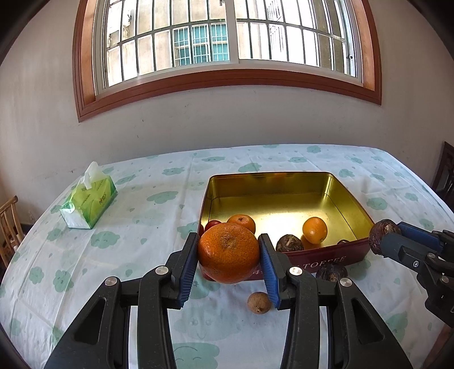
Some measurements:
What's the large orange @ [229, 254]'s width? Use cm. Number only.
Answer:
3.9
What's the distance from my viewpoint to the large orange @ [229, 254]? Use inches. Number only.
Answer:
3.9
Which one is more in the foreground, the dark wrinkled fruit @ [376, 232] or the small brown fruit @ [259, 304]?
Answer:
dark wrinkled fruit
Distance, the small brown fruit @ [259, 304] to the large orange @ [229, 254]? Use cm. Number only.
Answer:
9.3
